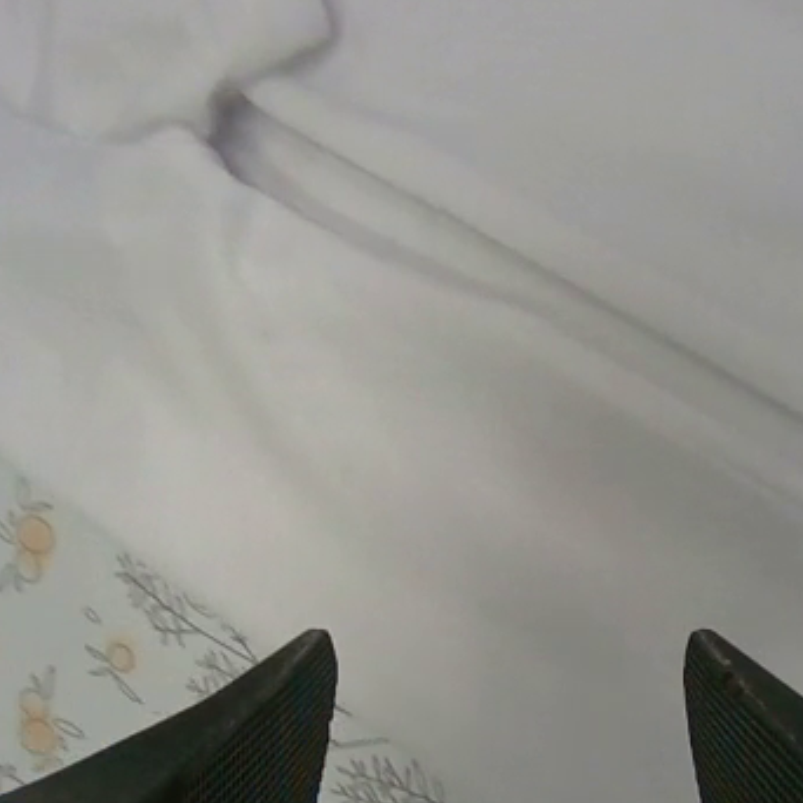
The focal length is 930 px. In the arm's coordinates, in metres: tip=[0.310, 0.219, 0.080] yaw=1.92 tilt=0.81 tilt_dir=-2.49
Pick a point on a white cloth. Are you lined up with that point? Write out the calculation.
White cloth: pixel (99, 48)
Where the gripper would land if it went straight down: (598, 585)
Gap right in the picture: about -0.130 m
Gap up in the picture: about 0.133 m
Picture right, in the arm's axes = (cos(yaw), sin(yaw)) = (cos(1.92), sin(1.92)) = (-0.342, 0.940)
Picture up, in the arm's axes = (-sin(yaw), cos(yaw)) = (-0.940, -0.342)
Move = gap right * picture right + gap up * picture up = -0.130 * (-0.342, 0.940) + 0.133 * (-0.940, -0.342) = (-0.081, -0.168) m
Target = tip + move = (0.310, 0.219) + (-0.081, -0.168) = (0.229, 0.051) m
Distance to move = sqrt((-0.081)^2 + (-0.168)^2) = 0.187 m
Lined up (within 0.02 m)? 0.187 >= 0.02, so no
